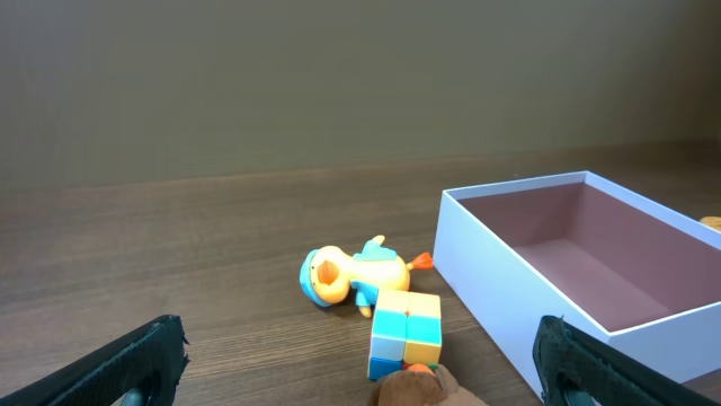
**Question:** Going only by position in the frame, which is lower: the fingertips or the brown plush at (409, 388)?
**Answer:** the brown plush at (409, 388)

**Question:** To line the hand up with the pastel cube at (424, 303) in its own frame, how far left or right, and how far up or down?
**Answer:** 1.9 inches to the right; 4.8 inches down

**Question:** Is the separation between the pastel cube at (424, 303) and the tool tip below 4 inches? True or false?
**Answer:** false

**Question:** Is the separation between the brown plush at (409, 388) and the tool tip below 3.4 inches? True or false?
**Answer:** false

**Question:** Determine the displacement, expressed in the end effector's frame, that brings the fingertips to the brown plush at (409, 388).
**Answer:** 1.1 inches to the right; 4.5 inches down; 2.7 inches forward

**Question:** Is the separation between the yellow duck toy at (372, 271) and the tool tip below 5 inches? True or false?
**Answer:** false

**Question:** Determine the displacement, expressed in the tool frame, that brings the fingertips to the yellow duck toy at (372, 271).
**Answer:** 0.4 inches to the right; 4.9 inches down; 7.7 inches forward

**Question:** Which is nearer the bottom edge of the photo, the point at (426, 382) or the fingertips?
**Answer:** the point at (426, 382)

